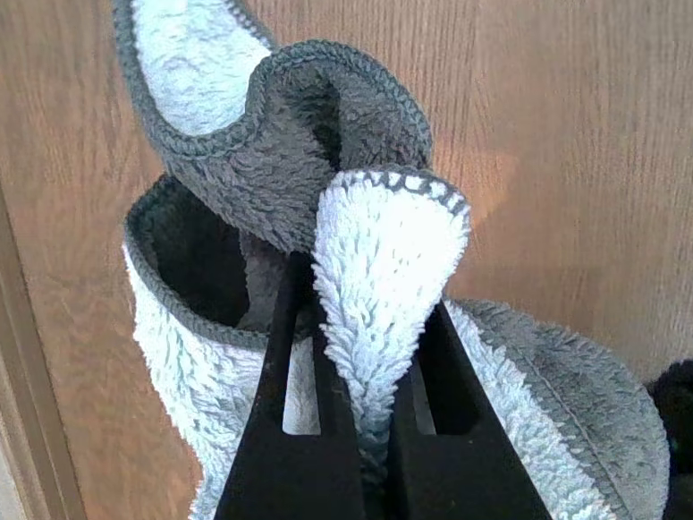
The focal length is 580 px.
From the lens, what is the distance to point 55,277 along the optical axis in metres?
0.49

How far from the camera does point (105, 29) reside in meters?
0.41

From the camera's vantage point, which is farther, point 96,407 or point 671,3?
point 96,407

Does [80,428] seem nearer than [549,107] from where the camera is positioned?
No

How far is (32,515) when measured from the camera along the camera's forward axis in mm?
519

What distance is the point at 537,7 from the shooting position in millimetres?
420

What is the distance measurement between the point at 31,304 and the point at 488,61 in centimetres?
42.8

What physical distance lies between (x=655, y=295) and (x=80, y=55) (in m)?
0.50

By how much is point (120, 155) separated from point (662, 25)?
0.41m

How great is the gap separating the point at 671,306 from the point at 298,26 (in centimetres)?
39.3

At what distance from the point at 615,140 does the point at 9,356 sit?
0.52 metres

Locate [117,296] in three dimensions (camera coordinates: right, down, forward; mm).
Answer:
(-202, 32, 498)

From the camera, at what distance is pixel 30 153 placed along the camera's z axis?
1.435 ft

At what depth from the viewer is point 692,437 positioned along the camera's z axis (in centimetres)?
46.8

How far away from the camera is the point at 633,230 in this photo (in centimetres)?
49.3

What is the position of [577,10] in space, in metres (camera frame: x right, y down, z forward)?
(0.159, -0.173, 0.422)

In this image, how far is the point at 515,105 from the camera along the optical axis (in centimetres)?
44.7

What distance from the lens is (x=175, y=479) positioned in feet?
1.97

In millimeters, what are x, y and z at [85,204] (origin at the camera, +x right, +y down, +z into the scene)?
(-212, -45, 459)

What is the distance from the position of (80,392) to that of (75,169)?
227mm

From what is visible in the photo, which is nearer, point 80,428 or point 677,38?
point 677,38
